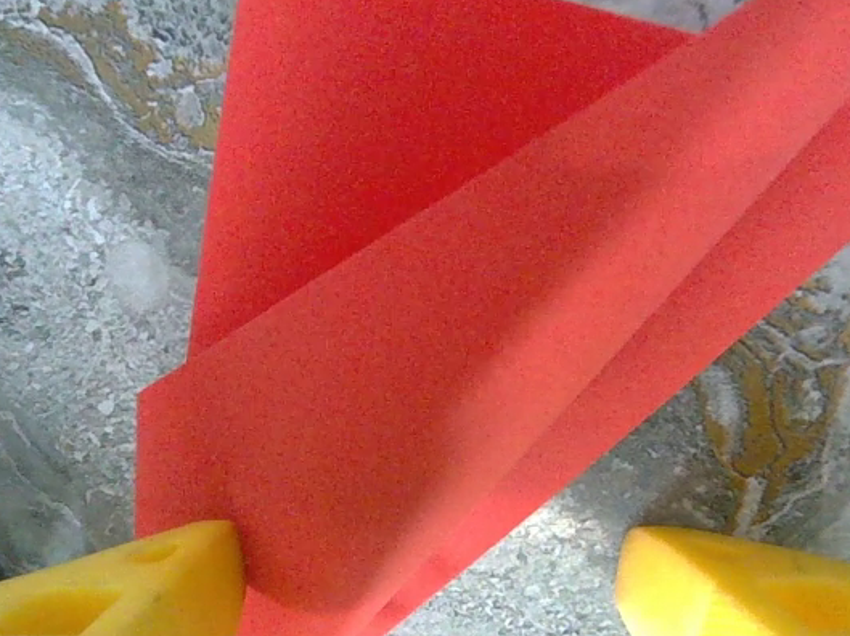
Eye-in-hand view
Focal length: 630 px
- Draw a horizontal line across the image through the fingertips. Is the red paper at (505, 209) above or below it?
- Above.
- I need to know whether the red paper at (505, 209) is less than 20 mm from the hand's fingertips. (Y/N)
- N.
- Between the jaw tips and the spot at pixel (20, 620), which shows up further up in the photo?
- The jaw tips.
